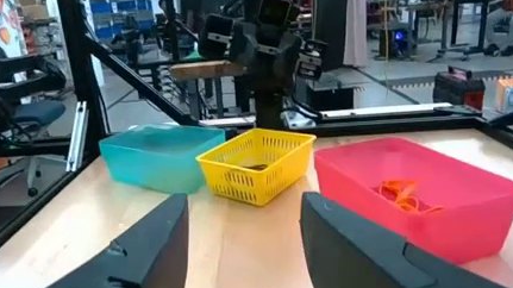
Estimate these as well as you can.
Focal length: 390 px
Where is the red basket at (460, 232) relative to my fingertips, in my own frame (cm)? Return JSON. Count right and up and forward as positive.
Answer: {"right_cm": 21.3, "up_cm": -13.1, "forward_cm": 19.4}
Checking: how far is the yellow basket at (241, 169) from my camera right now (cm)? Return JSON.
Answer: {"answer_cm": 49.2}
